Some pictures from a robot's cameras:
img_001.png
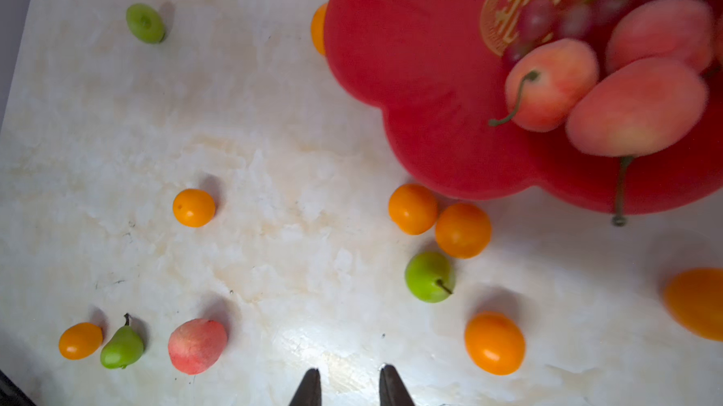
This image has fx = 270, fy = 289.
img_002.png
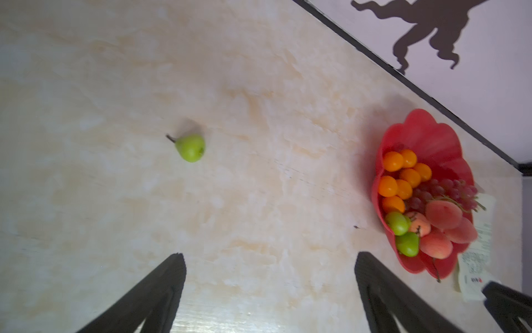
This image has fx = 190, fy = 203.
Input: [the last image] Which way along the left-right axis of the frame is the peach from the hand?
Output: right
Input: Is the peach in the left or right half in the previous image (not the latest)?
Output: right
